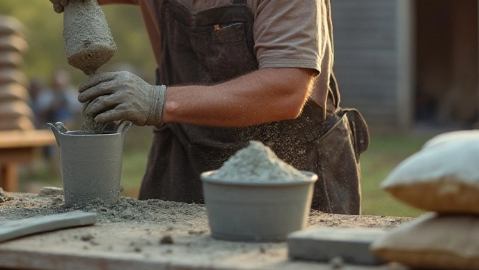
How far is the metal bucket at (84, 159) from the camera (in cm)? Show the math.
Opposite edges: (80, 130), (80, 204)
True size ≈ 24.0 cm
Apparent size = 204 − 130 = 74 px
Focal length ≈ 920 px
Distance from the camera = focal length × true size ÷ apparent size = 920 × 24.0 ÷ 74 = 298.4 cm
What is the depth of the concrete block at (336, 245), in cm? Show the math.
Opposite edges: (288, 255), (383, 262)
True size ≈ 23.5 cm
Apparent size = √((383 − 288)² + (262 − 255)²) = 95 px
Distance from the camera = focal length × true size ÷ apparent size = 920 × 23.5 ÷ 95 = 227.6 cm
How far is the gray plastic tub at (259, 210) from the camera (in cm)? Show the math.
Opposite edges: (205, 206), (310, 207)
True size ≈ 28.0 cm
Apparent size = √((310 − 205)² + (207 − 206)²) = 105 px
Distance from the camera = focal length × true size ÷ apparent size = 920 × 28.0 ÷ 105 = 245.3 cm
